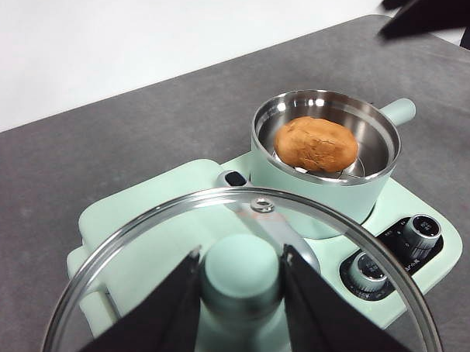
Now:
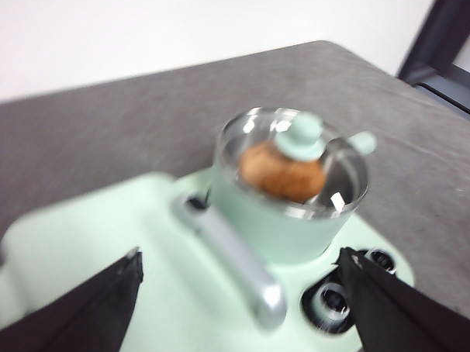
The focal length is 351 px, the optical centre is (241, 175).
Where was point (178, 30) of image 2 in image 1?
[221, 25]
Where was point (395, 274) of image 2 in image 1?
[439, 239]
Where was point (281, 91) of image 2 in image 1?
[326, 71]
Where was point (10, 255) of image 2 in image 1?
[85, 232]
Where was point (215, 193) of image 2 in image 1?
[255, 170]
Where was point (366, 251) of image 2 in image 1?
[408, 218]
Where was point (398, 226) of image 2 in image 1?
[452, 196]
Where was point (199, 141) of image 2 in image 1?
[245, 127]
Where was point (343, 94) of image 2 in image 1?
[392, 67]
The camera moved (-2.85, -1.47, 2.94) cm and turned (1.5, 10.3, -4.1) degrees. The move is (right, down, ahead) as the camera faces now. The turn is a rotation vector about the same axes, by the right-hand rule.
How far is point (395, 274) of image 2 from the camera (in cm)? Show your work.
Same point in image 1: (439, 239)
Lens distortion: small
With the camera's turn undone = (439, 239) rotated by (-1.5, -10.3, 4.1) degrees = (359, 254)
Disparity in x = 359 - 395 = -36 px
Pixels from centre = 359 - 241 = 118 px
Depth = (focal length * move right - pixels from centre * move ahead) / disparity = (351 * (-2.85) - 118 * 2.94) / (-36) = (-1000.35 - 346.92) / (-36) = -1347.27 / (-36) = 37.4 cm
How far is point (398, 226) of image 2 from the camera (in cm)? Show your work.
Same point in image 1: (452, 196)
Lens distortion: small
With the camera's turn undone = (452, 196) rotated by (-1.5, -10.3, 4.1) degrees = (372, 215)
Disparity in x = 372 - 398 = -26 px
Pixels from centre = 372 - 241 = 131 px
Depth = (focal length * move right - pixels from centre * move ahead) / disparity = (351 * (-2.85) - 131 * 2.94) / (-26) = (-1000.35 - 385.14) / (-26) = -1385.49 / (-26) = 53.3 cm
